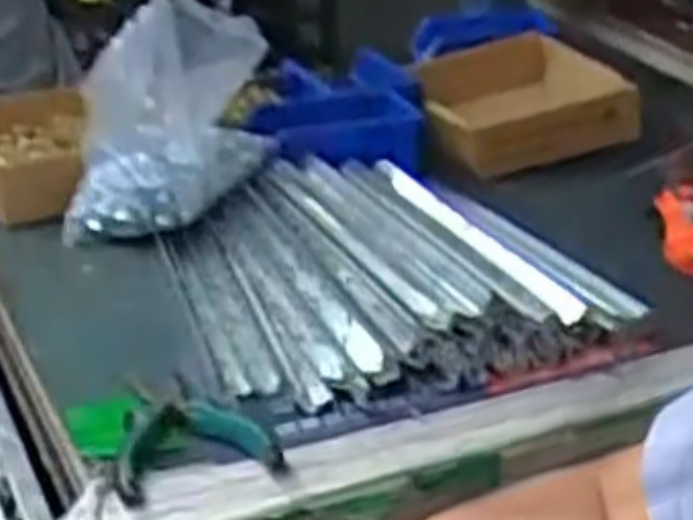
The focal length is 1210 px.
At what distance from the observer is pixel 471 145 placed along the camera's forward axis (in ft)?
3.603

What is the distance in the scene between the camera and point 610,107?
113.0cm

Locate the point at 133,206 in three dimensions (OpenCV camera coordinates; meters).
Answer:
(-0.170, -0.042, 0.968)

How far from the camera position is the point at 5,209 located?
105.9 cm

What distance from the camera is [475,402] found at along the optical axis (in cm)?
74.9

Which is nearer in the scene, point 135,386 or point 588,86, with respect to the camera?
point 135,386

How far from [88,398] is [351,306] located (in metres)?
0.183

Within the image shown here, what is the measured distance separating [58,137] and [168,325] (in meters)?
0.405

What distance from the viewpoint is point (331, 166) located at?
1.005 metres

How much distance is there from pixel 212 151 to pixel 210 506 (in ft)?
1.225

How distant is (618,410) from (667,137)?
1208 millimetres

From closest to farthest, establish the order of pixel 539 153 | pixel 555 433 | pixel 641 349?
1. pixel 555 433
2. pixel 641 349
3. pixel 539 153

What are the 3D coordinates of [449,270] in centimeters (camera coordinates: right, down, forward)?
(7.0, 0.7, 81.9)

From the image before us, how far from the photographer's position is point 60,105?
3.773 feet

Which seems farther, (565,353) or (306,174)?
(306,174)

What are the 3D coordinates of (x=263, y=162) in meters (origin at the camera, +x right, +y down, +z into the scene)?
(-0.069, -0.082, 1.019)

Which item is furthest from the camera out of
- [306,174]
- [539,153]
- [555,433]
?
[539,153]

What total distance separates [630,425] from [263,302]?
26.3 cm

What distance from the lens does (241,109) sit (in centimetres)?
119.2

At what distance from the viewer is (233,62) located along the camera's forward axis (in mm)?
1082

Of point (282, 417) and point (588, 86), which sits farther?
point (588, 86)

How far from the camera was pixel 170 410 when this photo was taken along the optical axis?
0.713m

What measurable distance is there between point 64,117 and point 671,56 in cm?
115.9
